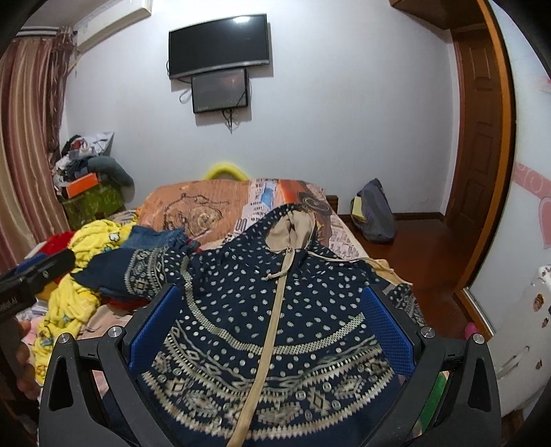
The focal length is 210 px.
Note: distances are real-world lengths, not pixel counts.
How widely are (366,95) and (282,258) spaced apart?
1500 millimetres

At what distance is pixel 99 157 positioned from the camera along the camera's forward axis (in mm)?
1237

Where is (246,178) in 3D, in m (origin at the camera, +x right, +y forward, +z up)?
(-0.168, 1.580, 0.375)

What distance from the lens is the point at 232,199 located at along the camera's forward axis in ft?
2.727

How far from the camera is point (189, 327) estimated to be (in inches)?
12.93

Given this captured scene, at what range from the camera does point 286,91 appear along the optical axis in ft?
4.202

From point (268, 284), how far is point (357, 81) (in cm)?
157.8

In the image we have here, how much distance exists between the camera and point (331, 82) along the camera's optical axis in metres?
1.228

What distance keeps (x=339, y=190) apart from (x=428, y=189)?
3.123 feet

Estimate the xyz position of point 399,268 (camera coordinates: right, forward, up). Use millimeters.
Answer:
(862, 1186, -264)

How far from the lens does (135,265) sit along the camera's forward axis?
1.404 ft

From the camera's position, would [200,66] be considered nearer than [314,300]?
No

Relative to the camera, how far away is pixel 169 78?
3.783 ft

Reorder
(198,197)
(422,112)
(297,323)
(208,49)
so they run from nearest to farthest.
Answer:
(297,323)
(198,197)
(208,49)
(422,112)

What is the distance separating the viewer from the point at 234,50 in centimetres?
106.9

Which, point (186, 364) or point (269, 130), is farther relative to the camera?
point (269, 130)

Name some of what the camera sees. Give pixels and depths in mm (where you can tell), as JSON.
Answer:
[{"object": "dark bag", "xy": [375, 213], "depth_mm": 1437}, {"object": "navy hooded jacket", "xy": [276, 327], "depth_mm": 329}, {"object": "smaller screen", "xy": [220, 90], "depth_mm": 1208}, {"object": "bed", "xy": [220, 203], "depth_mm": 817}, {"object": "brown wooden door", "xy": [482, 131]}, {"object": "dark television", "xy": [218, 44]}]

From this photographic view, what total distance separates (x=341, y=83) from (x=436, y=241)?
148.7 cm
